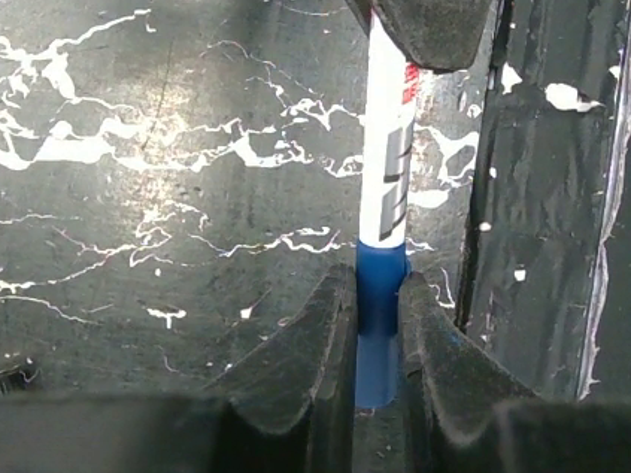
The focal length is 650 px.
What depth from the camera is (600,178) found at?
30.8 cm

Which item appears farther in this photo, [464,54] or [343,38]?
[343,38]

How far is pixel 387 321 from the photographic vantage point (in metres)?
0.139

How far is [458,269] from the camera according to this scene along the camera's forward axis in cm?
30.7

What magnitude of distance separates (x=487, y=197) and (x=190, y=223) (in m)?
0.140

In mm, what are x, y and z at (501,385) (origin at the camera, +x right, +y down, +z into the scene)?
(24, 19, 80)

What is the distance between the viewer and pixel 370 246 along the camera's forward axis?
137 mm

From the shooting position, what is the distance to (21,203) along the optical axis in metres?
0.290

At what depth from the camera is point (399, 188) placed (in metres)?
0.133

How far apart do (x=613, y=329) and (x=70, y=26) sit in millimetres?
292

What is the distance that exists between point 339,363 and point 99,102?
233 mm

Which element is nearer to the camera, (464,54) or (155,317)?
(464,54)

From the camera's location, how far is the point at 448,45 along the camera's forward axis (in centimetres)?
11.5

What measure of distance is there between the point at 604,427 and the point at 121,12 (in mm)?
292

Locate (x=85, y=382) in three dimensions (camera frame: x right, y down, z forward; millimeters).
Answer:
(-99, 64, 299)

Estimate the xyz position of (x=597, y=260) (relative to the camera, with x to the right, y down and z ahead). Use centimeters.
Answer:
(14.2, 1.2, 31.1)

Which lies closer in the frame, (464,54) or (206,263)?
(464,54)

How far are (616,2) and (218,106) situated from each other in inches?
7.93

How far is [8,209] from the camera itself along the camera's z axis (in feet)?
0.951

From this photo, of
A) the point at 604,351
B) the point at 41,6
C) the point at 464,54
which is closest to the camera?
the point at 464,54

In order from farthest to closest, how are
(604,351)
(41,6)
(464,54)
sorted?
(604,351) > (41,6) > (464,54)

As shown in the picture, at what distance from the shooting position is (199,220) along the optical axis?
296mm

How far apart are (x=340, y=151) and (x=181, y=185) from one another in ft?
0.239
